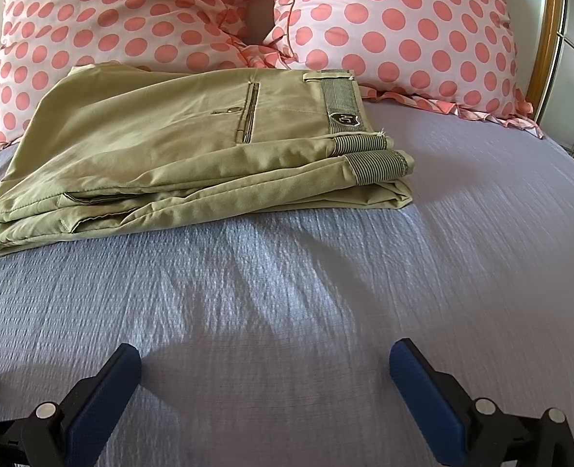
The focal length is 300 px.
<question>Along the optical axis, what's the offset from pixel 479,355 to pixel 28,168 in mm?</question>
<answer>about 82 millimetres</answer>
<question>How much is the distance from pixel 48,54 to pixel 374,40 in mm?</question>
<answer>about 417 millimetres</answer>
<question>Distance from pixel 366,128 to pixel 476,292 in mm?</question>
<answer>about 151 millimetres</answer>
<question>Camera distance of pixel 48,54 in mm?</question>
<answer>about 249 millimetres</answer>
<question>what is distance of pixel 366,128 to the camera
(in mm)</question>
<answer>about 225 millimetres</answer>
